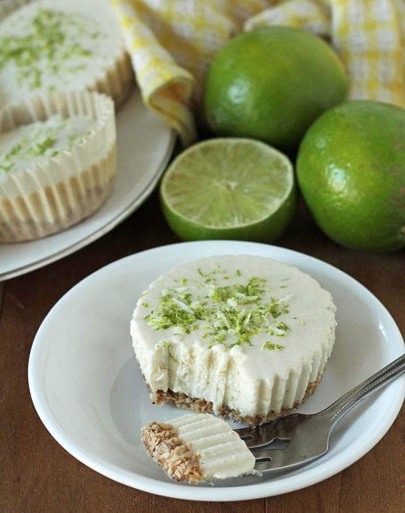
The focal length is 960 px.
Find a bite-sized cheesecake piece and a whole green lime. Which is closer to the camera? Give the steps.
Bite-sized cheesecake piece: pixel (233, 337), depth ≈ 31.2 cm
Whole green lime: pixel (272, 85), depth ≈ 40.5 cm
Compare the depths: 31.2 < 40.5
Closer to the camera: bite-sized cheesecake piece
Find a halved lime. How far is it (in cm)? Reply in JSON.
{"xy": [229, 191], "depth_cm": 39.9}
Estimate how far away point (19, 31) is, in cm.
46.9
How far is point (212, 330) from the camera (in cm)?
31.6
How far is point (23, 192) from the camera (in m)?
0.37
